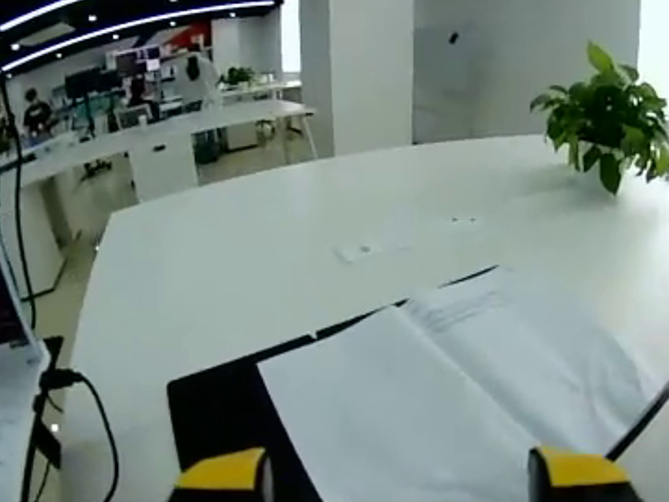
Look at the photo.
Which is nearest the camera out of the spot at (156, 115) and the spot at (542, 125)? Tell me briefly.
The spot at (542, 125) is closer to the camera.
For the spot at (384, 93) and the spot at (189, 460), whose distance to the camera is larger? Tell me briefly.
The spot at (384, 93) is further away.
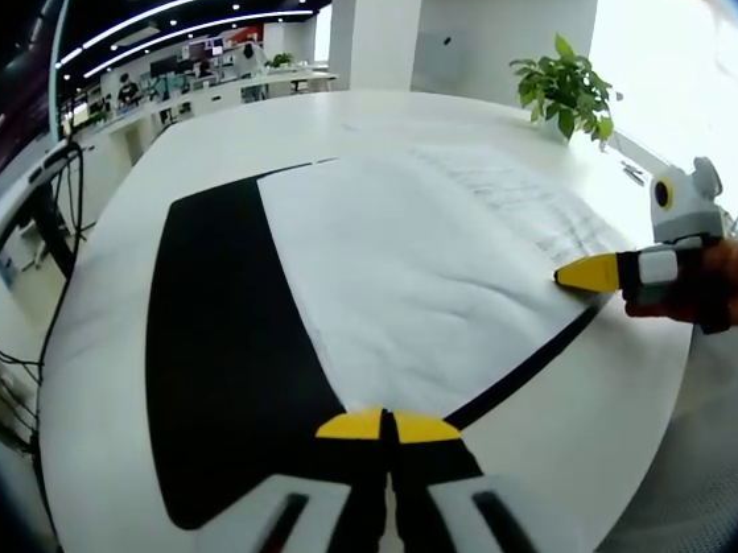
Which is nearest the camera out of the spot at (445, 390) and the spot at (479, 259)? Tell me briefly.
The spot at (445, 390) is closer to the camera.
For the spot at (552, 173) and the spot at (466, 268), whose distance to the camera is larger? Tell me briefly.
The spot at (552, 173) is further away.
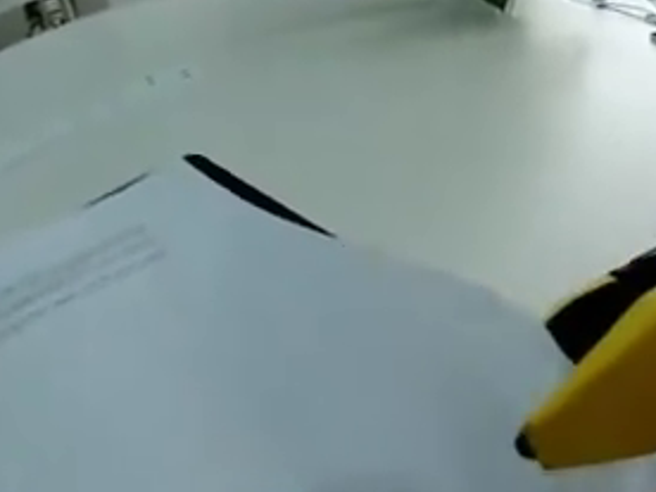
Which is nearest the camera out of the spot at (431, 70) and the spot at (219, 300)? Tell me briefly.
The spot at (219, 300) is closer to the camera.
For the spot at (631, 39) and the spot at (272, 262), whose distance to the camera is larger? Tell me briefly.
The spot at (631, 39) is further away.
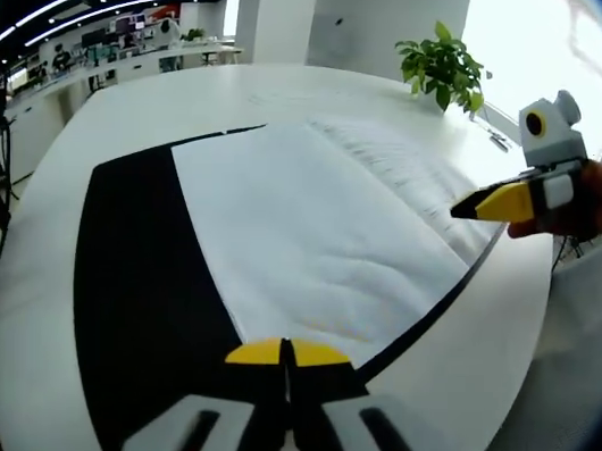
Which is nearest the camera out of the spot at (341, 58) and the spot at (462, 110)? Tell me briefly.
The spot at (462, 110) is closer to the camera.
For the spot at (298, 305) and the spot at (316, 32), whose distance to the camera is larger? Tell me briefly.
The spot at (316, 32) is further away.
